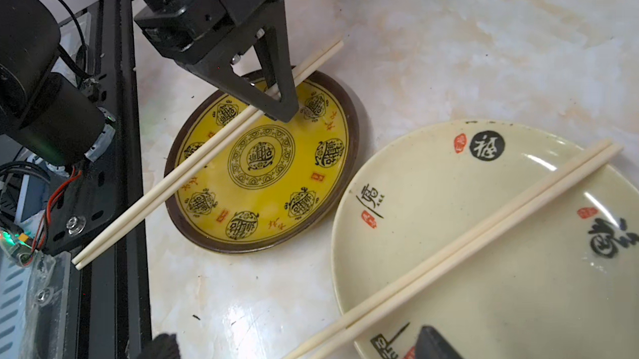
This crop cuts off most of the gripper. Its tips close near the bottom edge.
The yellow plate at column 272, row 184 — how far ahead of the fingertips along the approach axis in millimeters?

148mm

Please estimate how far the cream plate at column 568, row 312 lies ahead of the gripper tips along its pointing axis. Report lengths in millimeters.

48mm

Compute the lateral displacement of the yellow plate at column 272, row 184 from the center of the fingertips. Report lengths in millimeters.

Left 18mm

how far sideways is the cream plate at column 568, row 312 from the tool tip
Report lengths in millimeters.

Right 125mm

